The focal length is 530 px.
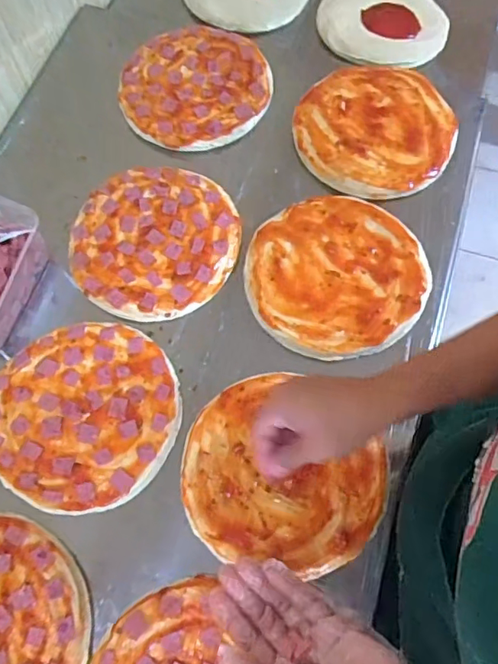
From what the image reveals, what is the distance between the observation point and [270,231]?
2.043 ft

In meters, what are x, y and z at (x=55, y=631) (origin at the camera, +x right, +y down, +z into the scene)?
(-0.173, 0.267, 0.473)

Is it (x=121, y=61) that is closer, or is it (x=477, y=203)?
(x=121, y=61)

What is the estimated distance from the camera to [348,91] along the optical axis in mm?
687

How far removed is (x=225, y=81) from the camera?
699 millimetres

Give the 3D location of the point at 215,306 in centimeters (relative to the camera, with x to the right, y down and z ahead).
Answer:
(-3.9, -3.0, 61.5)

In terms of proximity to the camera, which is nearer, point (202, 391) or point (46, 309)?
point (202, 391)

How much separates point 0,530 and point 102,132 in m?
0.50

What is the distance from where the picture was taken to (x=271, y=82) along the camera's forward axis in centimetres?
69.2

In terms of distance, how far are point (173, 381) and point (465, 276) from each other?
1152 mm

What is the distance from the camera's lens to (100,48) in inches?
29.26

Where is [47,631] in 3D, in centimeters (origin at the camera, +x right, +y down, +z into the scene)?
(-17.9, 26.7, 47.3)

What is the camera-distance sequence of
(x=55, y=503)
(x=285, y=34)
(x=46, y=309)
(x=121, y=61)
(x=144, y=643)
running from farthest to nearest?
(x=285, y=34), (x=121, y=61), (x=46, y=309), (x=55, y=503), (x=144, y=643)

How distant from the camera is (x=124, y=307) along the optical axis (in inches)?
23.58

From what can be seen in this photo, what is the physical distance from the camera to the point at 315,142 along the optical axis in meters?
0.67

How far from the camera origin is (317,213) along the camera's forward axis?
2.072 ft

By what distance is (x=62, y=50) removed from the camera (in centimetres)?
75.6

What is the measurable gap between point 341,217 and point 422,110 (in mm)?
186

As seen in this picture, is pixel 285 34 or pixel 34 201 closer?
pixel 34 201

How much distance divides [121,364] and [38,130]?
378mm

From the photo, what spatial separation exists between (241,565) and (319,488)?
0.12 metres

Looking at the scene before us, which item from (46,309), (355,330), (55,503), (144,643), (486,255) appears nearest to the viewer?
(144,643)

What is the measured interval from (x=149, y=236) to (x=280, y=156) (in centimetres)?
20.3
